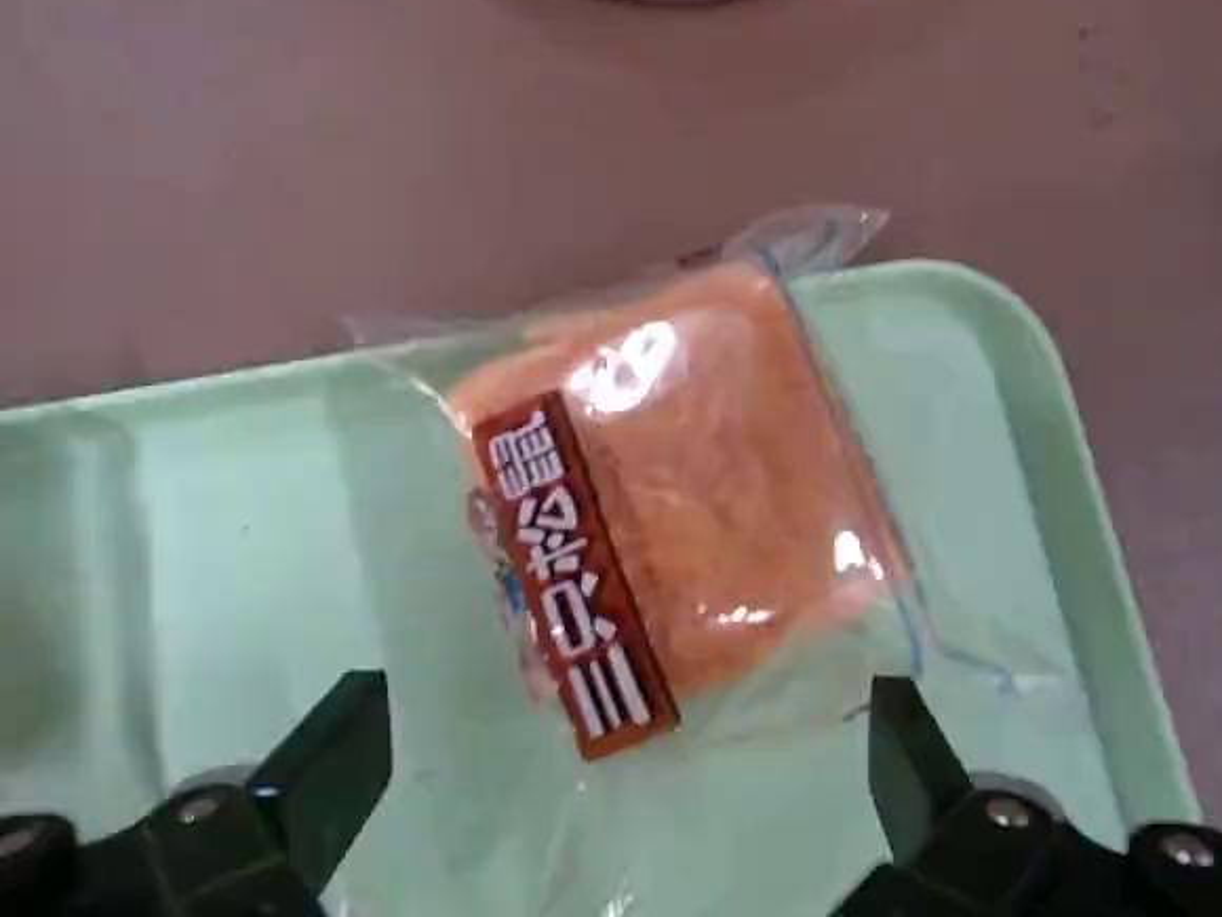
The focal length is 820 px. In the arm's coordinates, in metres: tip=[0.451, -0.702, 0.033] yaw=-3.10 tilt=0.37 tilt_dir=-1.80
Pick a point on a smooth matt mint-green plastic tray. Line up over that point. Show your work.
Smooth matt mint-green plastic tray: at (222, 542)
Where the gripper would land: (634, 687)
Offset right in the picture ≈ -0.095 m
Offset up in the picture ≈ 0.030 m
Picture right, in the arm's axes = (cos(yaw), sin(yaw)) = (cos(-3.10), sin(-3.10)) = (-0.999, -0.042)
Picture up, in the arm's axes = (-sin(yaw), cos(yaw)) = (0.042, -0.999)
Move = offset right × picture right + offset up × picture up = -0.095 × (-0.999, -0.042) + 0.030 × (0.042, -0.999) = (0.096, -0.026) m
Goal = tip + move = (0.451, -0.702) + (0.096, -0.026) = (0.547, -0.728) m
Distance to move = √(0.096² + (-0.026)²) = 0.099 m
Lined up to begin with (within 0.02 m)? 0.099 ≥ 0.02, so no
